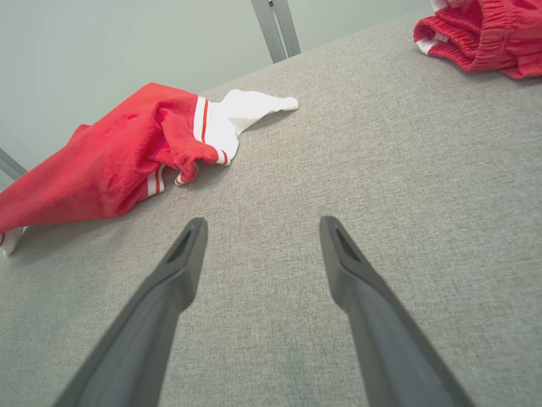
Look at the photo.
From the camera, how far is the garment seen at (116,158)? Say it as you would aloud. Twenty-four centimetres
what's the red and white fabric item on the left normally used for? wearing as clothing
Figure out whether the spot at pixel (216,19) or the spot at pixel (357,231) is nearer the camera. The spot at pixel (357,231)
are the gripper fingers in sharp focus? No, they look soft and a bit blurred compared with the surface behind them.
Give the depth of the red shorts seen at (516,27) relative to the camera. Say it as you would aloud. Nineteen centimetres
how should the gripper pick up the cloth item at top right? pinch a fold and lift gently
